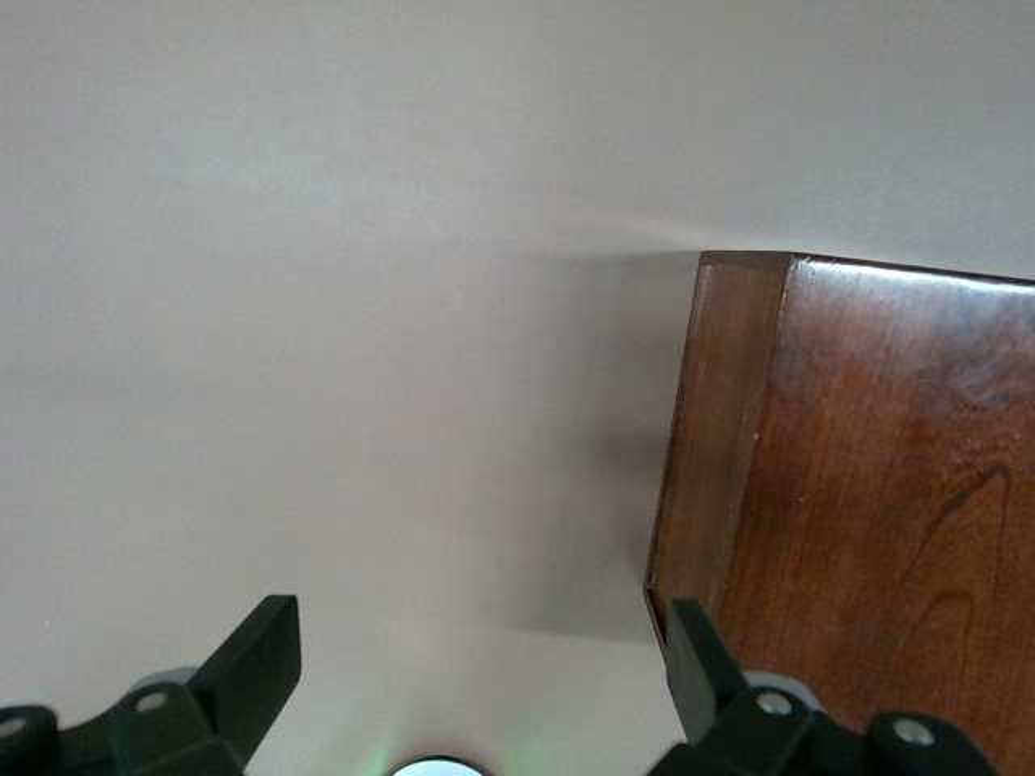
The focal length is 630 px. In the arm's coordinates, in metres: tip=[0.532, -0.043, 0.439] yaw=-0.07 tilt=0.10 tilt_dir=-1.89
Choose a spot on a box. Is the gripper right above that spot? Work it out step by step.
Box: pixel (856, 485)
Where the gripper would land: (523, 374)
Offset right in the image ~ 0.216 m
Offset up in the image ~ -0.043 m
Image right, in the arm's axes = (cos(yaw), sin(yaw)) = (cos(-0.07), sin(-0.07)) = (0.998, -0.070)
Image up, in the arm's axes = (-sin(yaw), cos(yaw)) = (0.070, 0.998)
Move = offset right * image right + offset up * image up = 0.216 * (0.998, -0.070) + (-0.043) * (0.070, 0.998) = (0.213, -0.058) m
Target = tip + move = (0.532, -0.043) + (0.213, -0.058) = (0.745, -0.101) m
Length of the move = sqrt(0.213**2 + (-0.058)**2) = 0.221 m
Lined up (within 0.02 m)? 0.221 >= 0.02, so no
